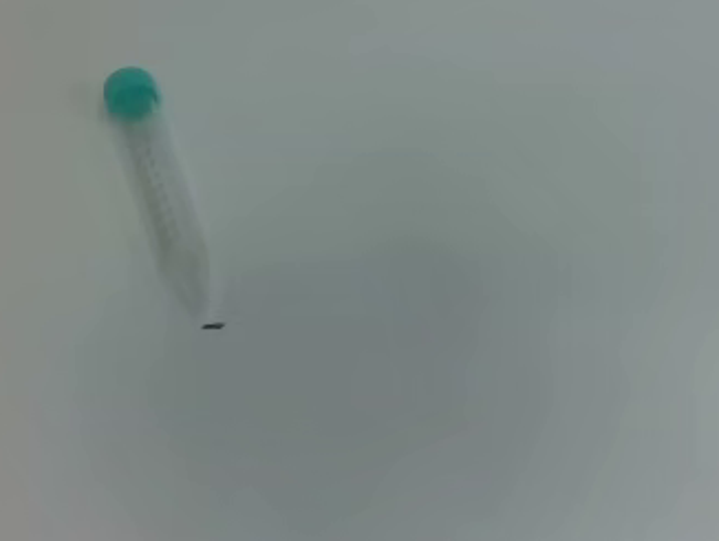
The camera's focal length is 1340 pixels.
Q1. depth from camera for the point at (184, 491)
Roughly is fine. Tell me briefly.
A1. Looking through the camera, the point at (184, 491) is about 0.43m away.

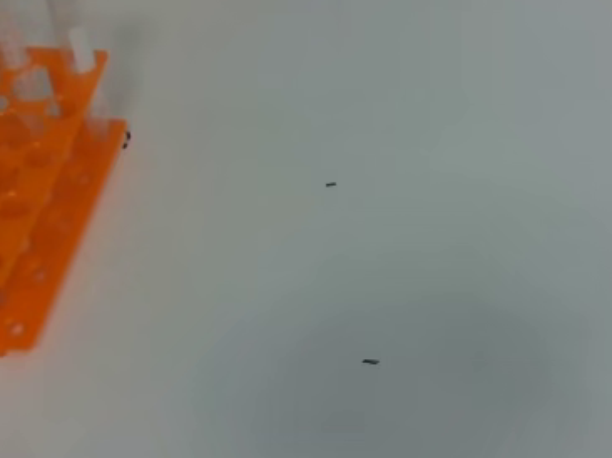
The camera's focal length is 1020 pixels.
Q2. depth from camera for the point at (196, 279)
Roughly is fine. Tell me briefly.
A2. Looking through the camera, the point at (196, 279) is about 0.51m away.

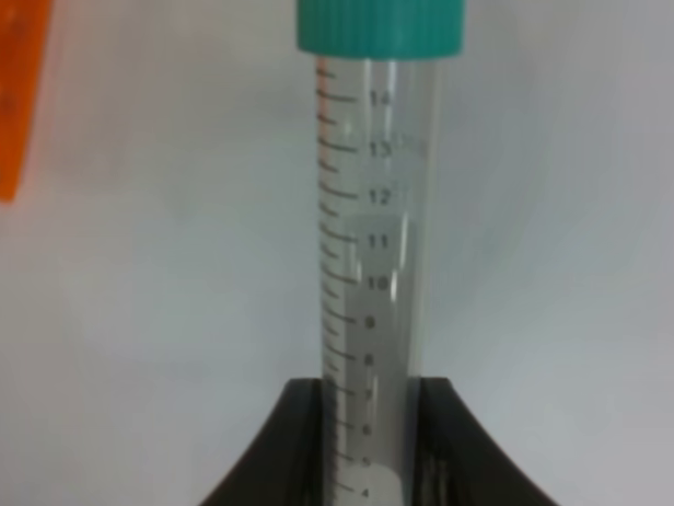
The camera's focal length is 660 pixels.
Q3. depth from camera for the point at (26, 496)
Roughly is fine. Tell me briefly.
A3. Looking through the camera, the point at (26, 496) is about 0.08m away.

